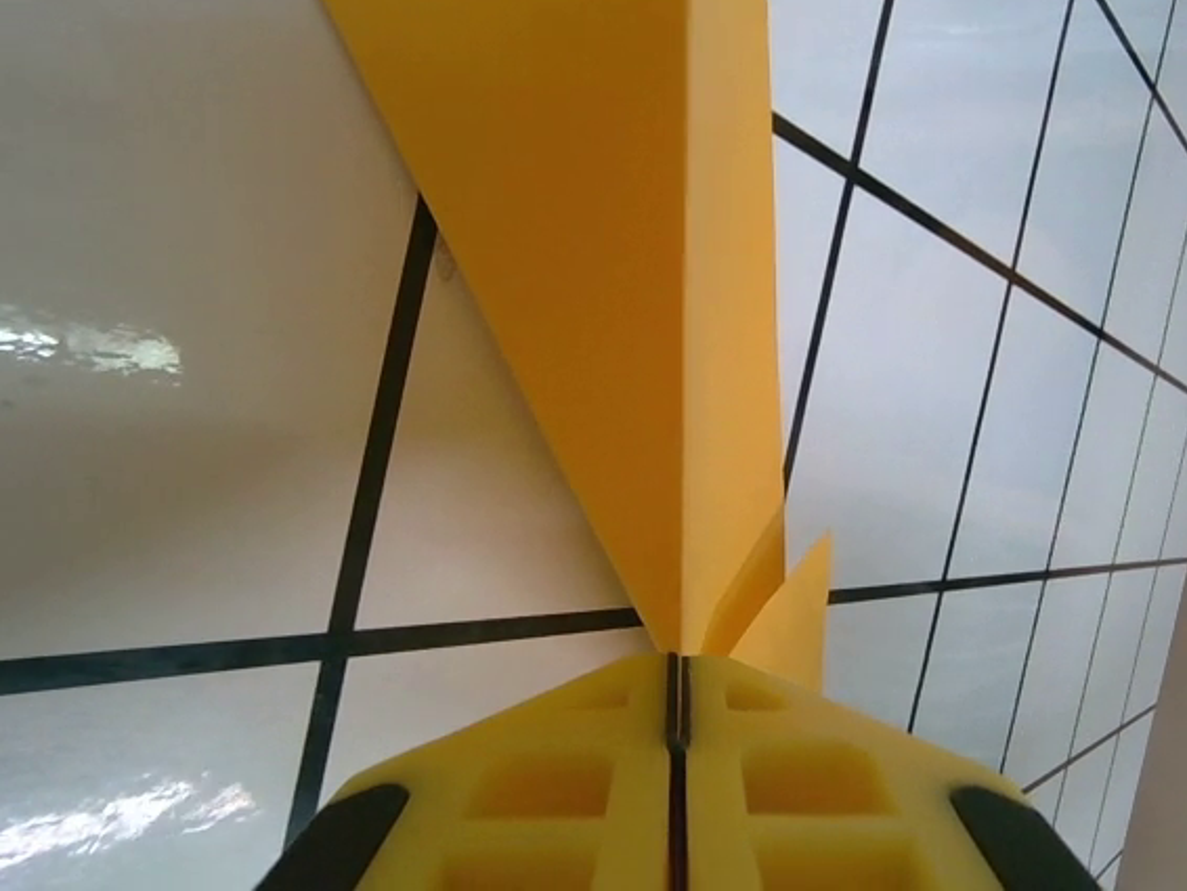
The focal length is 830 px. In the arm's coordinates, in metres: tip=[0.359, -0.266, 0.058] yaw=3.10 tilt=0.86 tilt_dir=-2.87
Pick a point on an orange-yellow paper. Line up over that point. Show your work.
Orange-yellow paper: at (571, 84)
Where the gripper would land: (442, 571)
Error right in the image: about 0.022 m
Error up in the image: about 0.071 m
Image right, in the arm's axes = (cos(yaw), sin(yaw)) = (cos(3.10), sin(3.10)) = (-0.999, 0.042)
Image up, in the arm's axes = (-sin(yaw), cos(yaw)) = (-0.042, -0.999)
Move = error right * image right + error up * image up = 0.022 * (-0.999, 0.042) + 0.071 * (-0.042, -0.999) = (-0.025, -0.070) m
Target = tip + move = (0.359, -0.266) + (-0.025, -0.070) = (0.334, -0.336) m
Distance to move = sqrt((-0.025)^2 + (-0.070)^2) = 0.074 m
Lined up before moving (within 0.02 m)? 0.074 >= 0.02, so no
